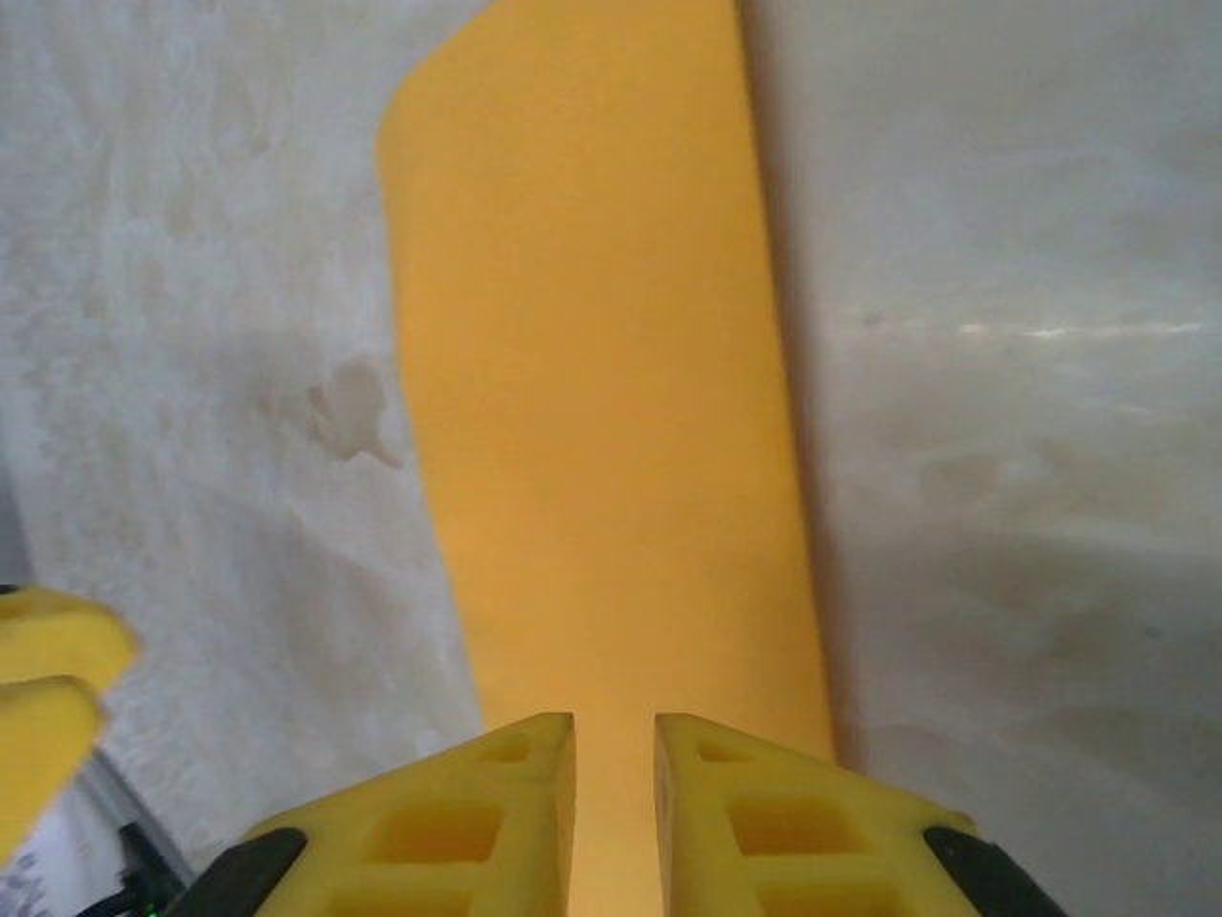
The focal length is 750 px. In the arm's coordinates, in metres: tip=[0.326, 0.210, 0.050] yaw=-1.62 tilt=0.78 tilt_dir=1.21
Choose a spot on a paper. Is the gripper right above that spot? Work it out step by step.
Paper: pixel (594, 383)
Going straight down, the gripper lands at: (776, 647)
Error right in the picture ≈ -0.039 m
Error up in the picture ≈ 0.039 m
Picture right, in the arm's axes = (cos(yaw), sin(yaw)) = (cos(-1.62), sin(-1.62)) = (-0.049, -0.999)
Picture up, in the arm's axes = (-sin(yaw), cos(yaw)) = (0.999, -0.049)
Move = error right × picture right + error up × picture up = -0.039 × (-0.049, -0.999) + 0.039 × (0.999, -0.049) = (0.041, 0.037) m
Goal = tip + move = (0.326, 0.210) + (0.041, 0.037) = (0.367, 0.247) m
Distance to move = √(0.041² + 0.037²) = 0.055 m
Lined up (within 0.02 m)? 0.055 ≥ 0.02, so no
